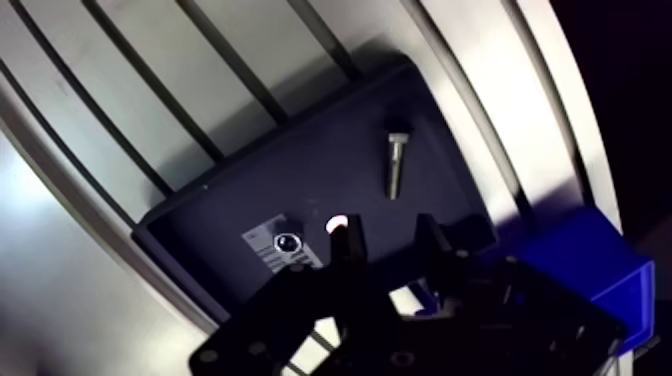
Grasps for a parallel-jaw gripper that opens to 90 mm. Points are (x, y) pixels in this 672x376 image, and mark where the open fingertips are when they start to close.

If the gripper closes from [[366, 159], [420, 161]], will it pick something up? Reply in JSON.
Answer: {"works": true}

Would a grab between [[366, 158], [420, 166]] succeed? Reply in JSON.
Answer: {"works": true}

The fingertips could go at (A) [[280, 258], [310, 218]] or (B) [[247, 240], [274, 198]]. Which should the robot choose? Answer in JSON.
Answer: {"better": "A", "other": "misses"}

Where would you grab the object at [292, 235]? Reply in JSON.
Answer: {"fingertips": [[275, 215], [301, 255]]}

